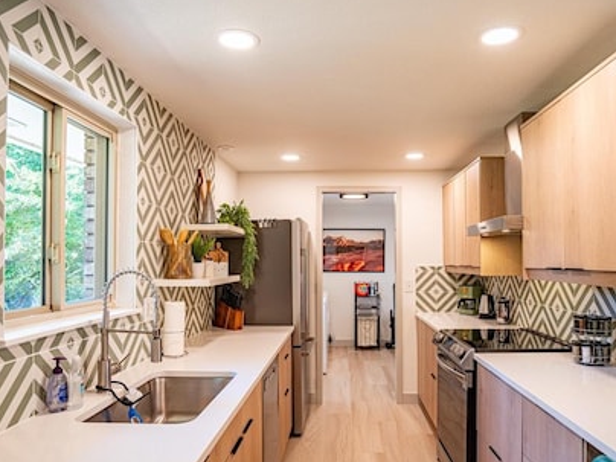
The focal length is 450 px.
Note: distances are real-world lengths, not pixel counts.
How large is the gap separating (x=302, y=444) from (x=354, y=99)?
2.43 m

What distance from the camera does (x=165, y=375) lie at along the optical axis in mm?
2047

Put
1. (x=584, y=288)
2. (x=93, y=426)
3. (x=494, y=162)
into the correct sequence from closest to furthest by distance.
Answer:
1. (x=93, y=426)
2. (x=584, y=288)
3. (x=494, y=162)

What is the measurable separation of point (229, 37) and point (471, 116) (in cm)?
165

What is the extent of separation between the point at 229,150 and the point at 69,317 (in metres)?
2.16

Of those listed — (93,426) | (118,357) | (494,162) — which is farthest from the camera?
(494,162)

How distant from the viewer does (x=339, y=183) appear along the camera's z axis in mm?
4510

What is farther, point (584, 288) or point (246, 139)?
point (246, 139)

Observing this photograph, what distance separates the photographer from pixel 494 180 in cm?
324

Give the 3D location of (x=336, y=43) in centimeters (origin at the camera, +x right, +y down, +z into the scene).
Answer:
(12, -77, 195)

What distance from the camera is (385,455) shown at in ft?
9.81

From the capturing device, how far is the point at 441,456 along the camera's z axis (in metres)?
2.76

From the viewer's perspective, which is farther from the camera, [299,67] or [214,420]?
[299,67]

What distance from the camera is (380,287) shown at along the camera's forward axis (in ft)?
23.4

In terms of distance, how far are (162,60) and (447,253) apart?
2.98 m

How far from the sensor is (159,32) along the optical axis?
189 cm

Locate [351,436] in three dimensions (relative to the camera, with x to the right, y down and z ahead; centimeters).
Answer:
(34, 161, 333)

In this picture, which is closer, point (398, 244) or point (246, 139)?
point (246, 139)

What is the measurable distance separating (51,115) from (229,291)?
2.03m

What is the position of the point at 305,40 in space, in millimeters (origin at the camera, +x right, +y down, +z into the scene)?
(-2, -774, 1926)

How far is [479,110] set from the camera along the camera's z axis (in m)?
2.74

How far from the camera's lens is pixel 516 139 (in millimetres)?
2707

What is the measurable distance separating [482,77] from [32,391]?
2.34m
